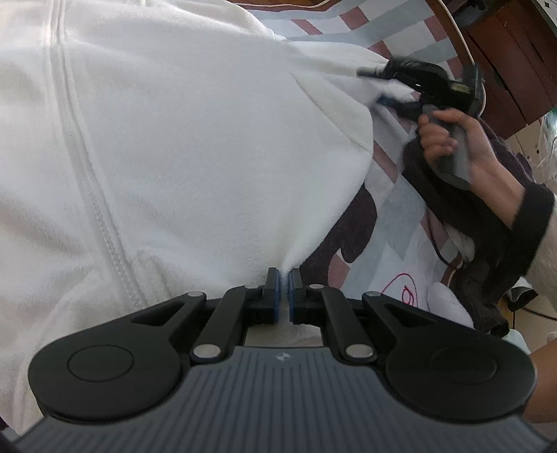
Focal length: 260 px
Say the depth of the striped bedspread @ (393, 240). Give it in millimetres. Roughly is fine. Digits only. 288
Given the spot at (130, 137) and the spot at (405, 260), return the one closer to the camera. spot at (130, 137)
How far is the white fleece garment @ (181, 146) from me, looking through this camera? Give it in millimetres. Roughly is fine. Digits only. 177
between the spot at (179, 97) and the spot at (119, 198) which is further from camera spot at (179, 97)
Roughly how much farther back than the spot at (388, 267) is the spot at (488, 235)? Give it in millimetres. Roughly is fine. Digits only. 59
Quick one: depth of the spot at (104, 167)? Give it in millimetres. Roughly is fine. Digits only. 143
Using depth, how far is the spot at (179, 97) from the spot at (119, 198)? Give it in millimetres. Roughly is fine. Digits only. 97
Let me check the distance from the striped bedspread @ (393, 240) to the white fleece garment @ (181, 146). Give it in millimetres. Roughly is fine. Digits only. 249
